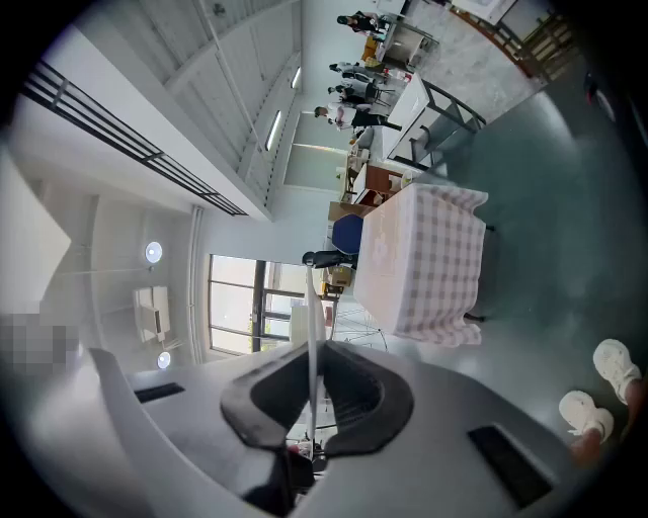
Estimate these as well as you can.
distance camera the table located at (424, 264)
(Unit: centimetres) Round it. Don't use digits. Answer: fifty-one centimetres
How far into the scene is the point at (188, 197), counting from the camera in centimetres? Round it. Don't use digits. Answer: two hundred ninety-nine centimetres
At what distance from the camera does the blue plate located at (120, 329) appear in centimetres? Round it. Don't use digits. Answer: no blue plate visible
